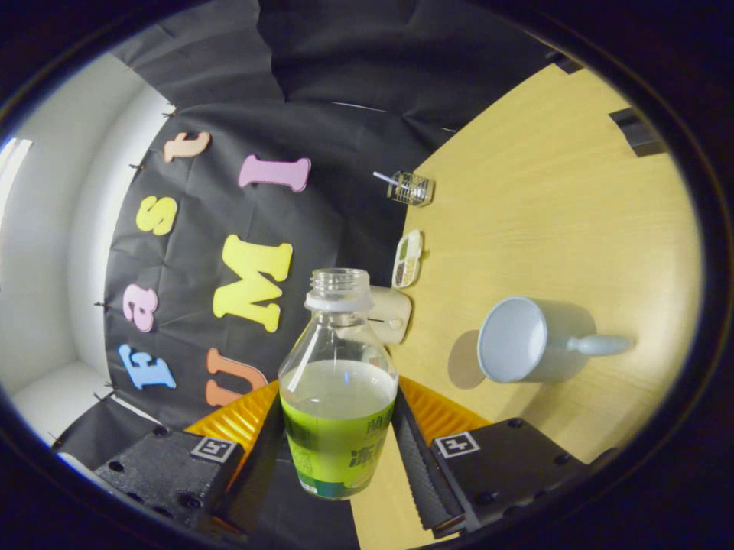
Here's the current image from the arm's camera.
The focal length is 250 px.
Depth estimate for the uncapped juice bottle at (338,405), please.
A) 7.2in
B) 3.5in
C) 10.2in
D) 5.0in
B) 3.5in
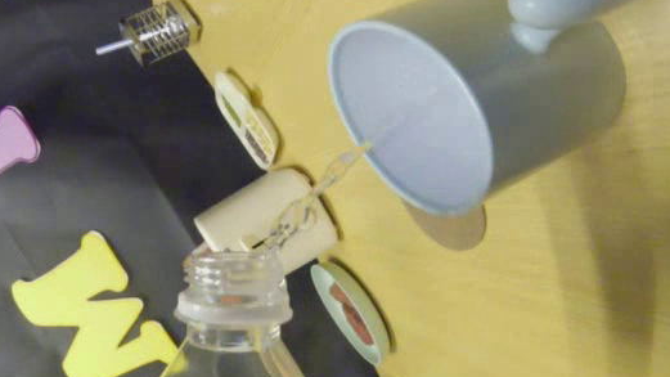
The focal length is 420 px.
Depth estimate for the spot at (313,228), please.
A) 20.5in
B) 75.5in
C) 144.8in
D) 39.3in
A) 20.5in
